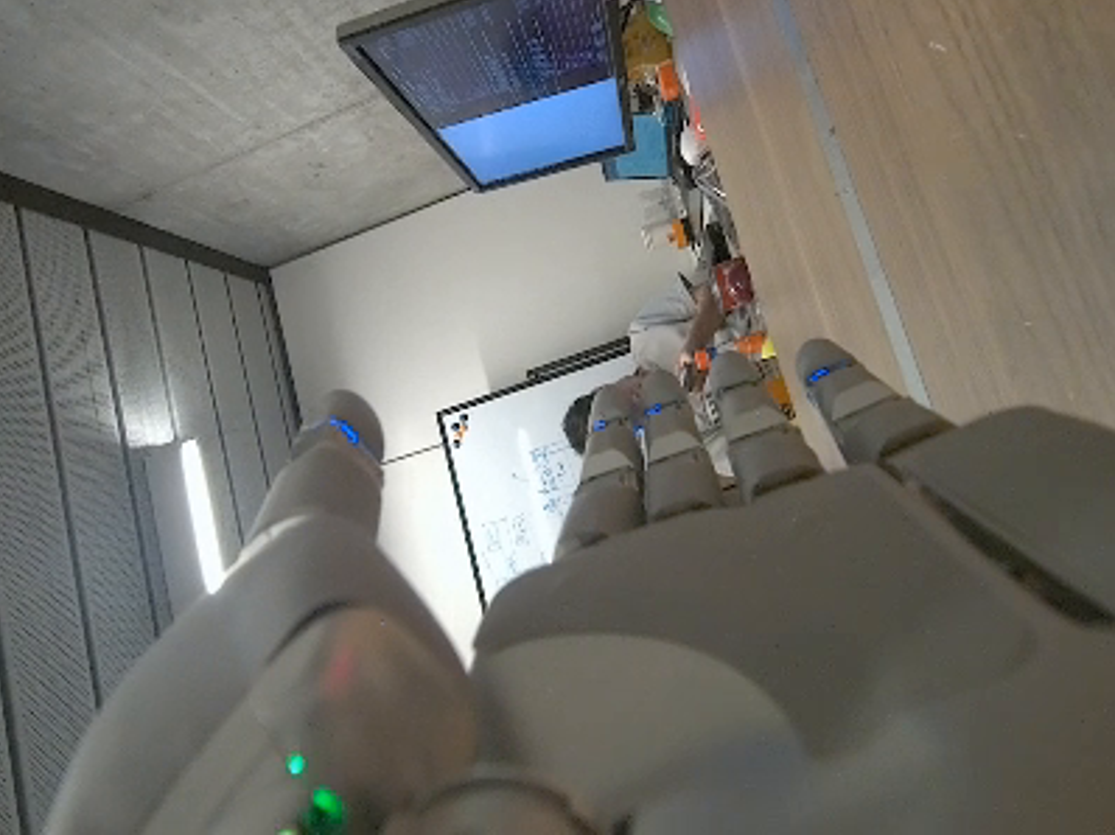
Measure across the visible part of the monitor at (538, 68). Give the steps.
Actual size ≈ 36.0 cm
Opposite edges: (405, 113), (617, 42)
Size in the image = sqrt((617 - 405)^2 + (113 - 42)^2) = 224 px
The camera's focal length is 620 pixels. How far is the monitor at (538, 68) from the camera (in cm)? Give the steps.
Distance from the camera = focal length * actual size / size in the image = 620 * 36.0 / 224 = 99.6 cm
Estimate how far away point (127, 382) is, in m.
1.797
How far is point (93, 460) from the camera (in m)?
1.634
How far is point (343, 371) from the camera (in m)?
2.518
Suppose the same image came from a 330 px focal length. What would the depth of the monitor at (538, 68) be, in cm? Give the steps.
Distance from the camera = focal length * actual size / size in the image = 330 * 36.0 / 224 = 53.0 cm
